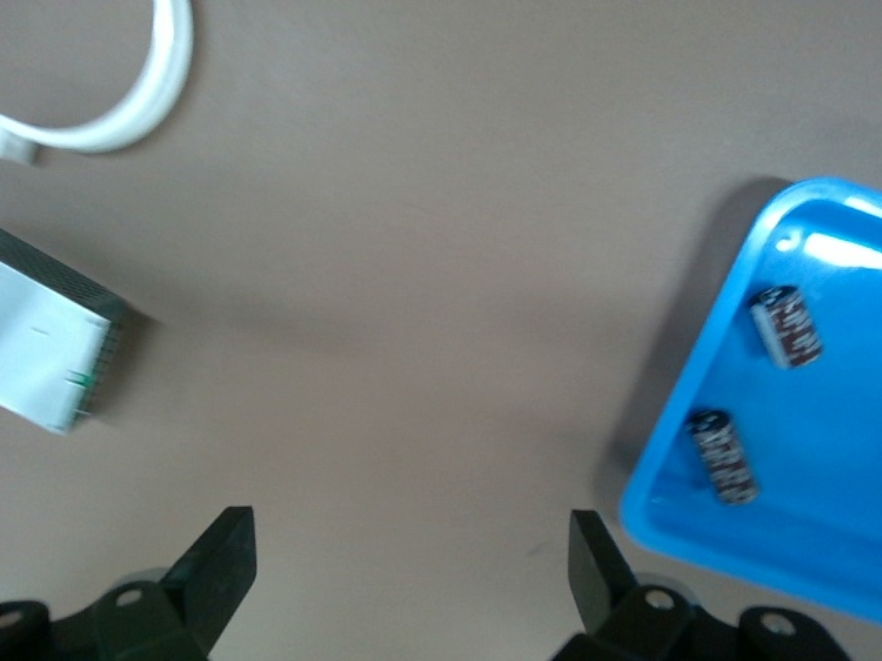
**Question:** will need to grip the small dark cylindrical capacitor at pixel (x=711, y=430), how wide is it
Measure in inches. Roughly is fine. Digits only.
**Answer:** 1

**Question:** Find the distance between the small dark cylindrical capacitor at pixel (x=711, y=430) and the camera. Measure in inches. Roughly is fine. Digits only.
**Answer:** 14

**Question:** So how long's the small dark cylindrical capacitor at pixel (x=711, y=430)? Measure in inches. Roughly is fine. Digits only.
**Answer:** 3

